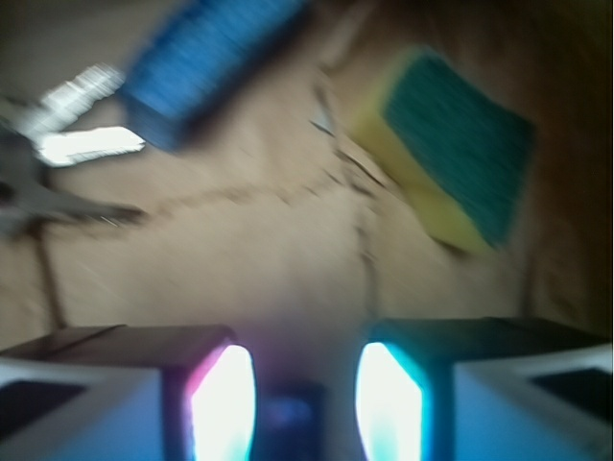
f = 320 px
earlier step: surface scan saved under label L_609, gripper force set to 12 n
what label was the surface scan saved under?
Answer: L_609
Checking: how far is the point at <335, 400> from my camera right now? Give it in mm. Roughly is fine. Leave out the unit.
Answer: 108
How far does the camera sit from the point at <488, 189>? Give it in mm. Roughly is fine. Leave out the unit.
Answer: 91
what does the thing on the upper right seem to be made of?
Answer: it looks like soft yellow foam with a green scouring layer on top.
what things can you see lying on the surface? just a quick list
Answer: a sponge, a blurry blue object, a metal tool
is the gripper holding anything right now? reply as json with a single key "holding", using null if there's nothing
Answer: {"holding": null}
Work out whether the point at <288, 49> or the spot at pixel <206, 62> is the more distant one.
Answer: point at <288, 49>
